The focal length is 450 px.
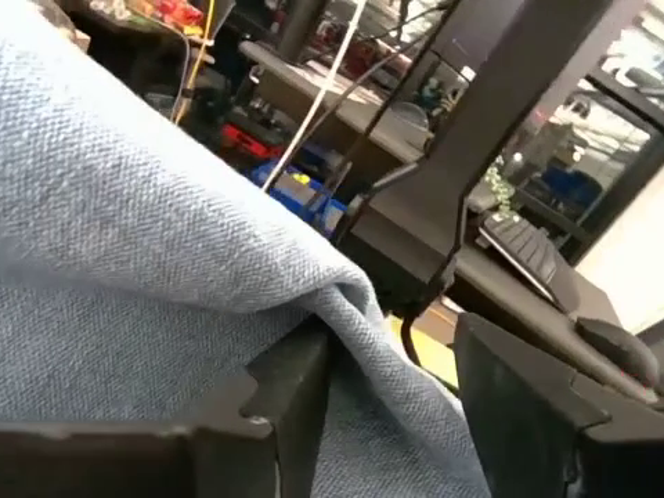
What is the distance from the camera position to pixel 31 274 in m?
0.094

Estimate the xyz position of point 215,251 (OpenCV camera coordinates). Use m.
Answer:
(-0.023, 0.000, 0.087)

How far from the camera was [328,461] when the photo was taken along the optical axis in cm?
10.1

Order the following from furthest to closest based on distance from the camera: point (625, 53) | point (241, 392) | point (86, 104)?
point (625, 53), point (86, 104), point (241, 392)

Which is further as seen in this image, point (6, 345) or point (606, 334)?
point (606, 334)

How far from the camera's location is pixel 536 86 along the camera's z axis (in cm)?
25.6

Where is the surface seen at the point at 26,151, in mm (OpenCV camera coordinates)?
(-56, -18, 82)

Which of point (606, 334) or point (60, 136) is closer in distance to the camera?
point (60, 136)

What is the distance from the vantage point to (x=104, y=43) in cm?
139.5

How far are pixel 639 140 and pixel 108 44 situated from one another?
2802 millimetres

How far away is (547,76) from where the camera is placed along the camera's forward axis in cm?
25.4

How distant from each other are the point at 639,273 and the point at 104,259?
10.256ft

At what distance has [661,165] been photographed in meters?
2.528

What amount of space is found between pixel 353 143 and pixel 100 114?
0.568 meters

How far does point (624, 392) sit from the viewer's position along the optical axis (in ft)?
1.742

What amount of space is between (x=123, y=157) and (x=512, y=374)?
0.263 feet

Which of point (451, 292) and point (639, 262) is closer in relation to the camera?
point (451, 292)

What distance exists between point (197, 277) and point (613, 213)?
311.3cm

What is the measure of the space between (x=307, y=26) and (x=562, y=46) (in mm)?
591

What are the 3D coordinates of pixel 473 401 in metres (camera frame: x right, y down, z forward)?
(0.029, 0.031, 0.090)

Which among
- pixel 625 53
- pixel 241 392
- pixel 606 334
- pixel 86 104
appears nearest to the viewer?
pixel 241 392

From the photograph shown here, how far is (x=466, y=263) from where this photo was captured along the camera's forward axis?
1.942 feet

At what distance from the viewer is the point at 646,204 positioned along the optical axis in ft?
8.425
